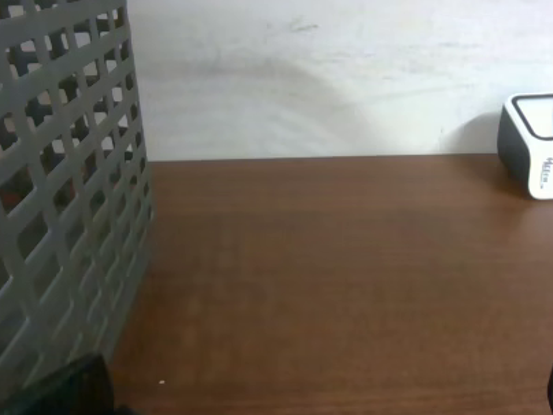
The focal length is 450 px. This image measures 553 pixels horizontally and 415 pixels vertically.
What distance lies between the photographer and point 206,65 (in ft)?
1.936

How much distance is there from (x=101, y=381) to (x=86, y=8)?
0.252 metres

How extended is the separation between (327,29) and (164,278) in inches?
13.92

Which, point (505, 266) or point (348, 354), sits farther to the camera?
point (505, 266)

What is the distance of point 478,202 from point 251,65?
0.330 meters

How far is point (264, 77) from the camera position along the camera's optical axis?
58.7cm

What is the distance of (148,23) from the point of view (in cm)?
57.5

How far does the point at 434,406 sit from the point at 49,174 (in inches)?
10.03

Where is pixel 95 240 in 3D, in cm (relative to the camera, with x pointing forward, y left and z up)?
(28.8, 11.0, -2.0)

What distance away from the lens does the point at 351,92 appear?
0.581m

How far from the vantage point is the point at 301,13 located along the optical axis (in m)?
0.543

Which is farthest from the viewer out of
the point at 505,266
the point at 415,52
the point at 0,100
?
the point at 415,52

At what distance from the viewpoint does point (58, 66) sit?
24.2 centimetres

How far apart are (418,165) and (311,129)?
153 mm

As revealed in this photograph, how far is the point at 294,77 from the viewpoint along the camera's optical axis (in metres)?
0.582

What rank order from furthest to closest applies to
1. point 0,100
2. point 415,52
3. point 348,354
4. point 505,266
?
point 415,52, point 505,266, point 348,354, point 0,100

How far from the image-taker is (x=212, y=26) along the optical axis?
56.6 centimetres

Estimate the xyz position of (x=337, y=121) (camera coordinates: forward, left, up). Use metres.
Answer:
(0.602, -0.084, 0.117)

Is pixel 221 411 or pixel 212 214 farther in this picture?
pixel 212 214

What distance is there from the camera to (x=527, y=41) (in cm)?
51.8

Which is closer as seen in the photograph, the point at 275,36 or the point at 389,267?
the point at 389,267

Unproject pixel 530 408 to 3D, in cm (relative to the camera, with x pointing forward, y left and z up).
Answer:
(25.5, -15.8, -12.6)

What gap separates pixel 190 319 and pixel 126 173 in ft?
0.404
